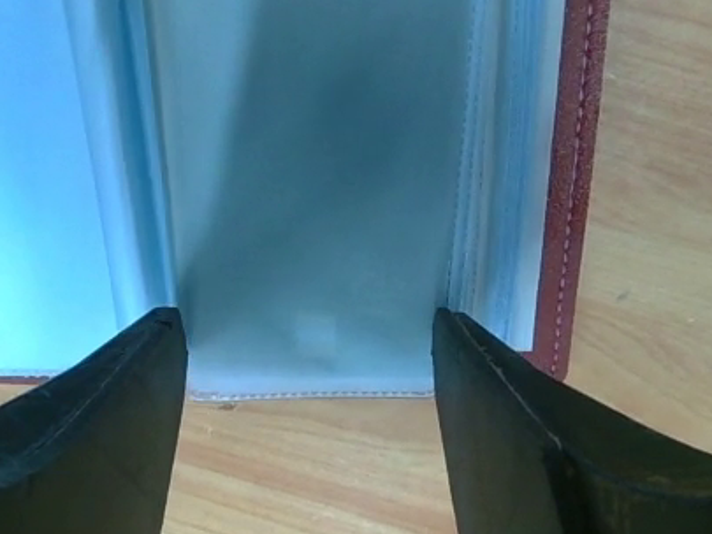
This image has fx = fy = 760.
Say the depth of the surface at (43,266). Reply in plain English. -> Relative to the camera, the surface at (43,266) sits at a depth of 15.1 cm.
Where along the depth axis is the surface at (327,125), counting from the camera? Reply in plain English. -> The distance between the lens and the surface at (327,125) is 13.5 cm.
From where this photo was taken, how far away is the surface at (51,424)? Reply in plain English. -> The surface at (51,424) is at a depth of 8.8 cm.
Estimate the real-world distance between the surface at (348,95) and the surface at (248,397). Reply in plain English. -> Going straight from the surface at (348,95) to the surface at (248,397) covers 7.7 cm.
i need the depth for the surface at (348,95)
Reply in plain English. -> The surface at (348,95) lies at roughly 13.3 cm from the camera.
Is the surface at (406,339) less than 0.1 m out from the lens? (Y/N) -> N
